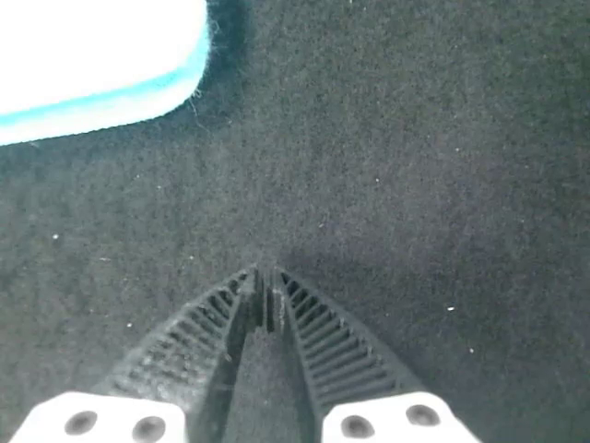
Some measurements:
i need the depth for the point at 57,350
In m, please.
about 0.15 m
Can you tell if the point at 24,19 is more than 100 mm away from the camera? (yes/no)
yes
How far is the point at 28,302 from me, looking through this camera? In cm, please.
about 16 cm
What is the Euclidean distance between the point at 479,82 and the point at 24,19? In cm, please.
about 17 cm
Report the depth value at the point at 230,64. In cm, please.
about 16 cm
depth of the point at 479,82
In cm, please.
about 15 cm
